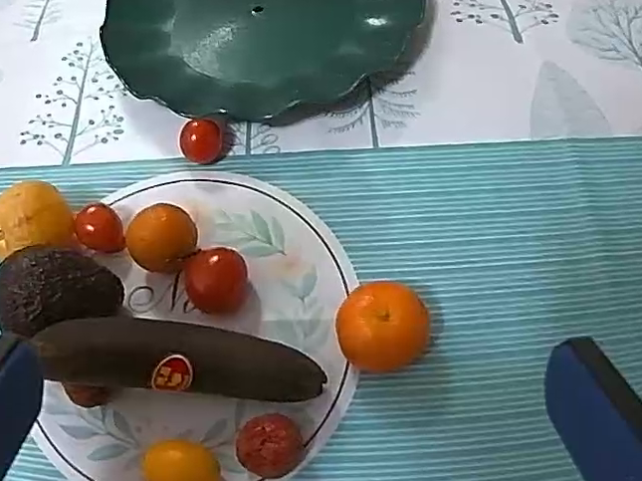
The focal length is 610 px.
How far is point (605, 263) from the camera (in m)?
0.31
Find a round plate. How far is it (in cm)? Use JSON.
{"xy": [300, 272], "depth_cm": 33.5}
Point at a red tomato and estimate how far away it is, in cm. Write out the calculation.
Pixel: (217, 272)
Edge pixels: (183, 280), (247, 280)
Size in the image = 247 - 183 = 64 px
Actual size ≈ 3.4 cm
Depth = focal length * actual size / size in the image = 610 * 3.4 / 64 = 32.4 cm
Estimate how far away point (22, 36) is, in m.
0.49
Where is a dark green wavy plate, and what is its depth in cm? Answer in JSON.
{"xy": [261, 16], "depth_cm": 44.9}
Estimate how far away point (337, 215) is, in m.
0.35
